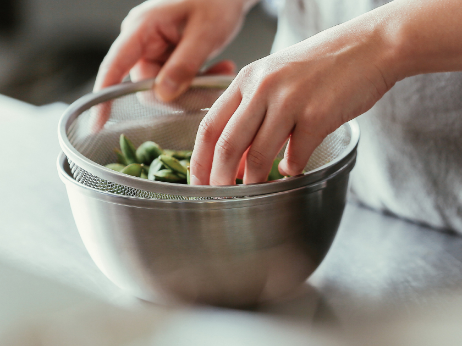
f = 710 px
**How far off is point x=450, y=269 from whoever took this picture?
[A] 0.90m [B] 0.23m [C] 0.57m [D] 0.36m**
[C]

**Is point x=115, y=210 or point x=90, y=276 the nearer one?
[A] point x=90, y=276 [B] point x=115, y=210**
[B]

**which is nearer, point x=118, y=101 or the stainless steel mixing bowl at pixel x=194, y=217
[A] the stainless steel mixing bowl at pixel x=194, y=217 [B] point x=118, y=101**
[A]

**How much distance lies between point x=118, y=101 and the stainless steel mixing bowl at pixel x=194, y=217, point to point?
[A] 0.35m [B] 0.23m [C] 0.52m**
[B]

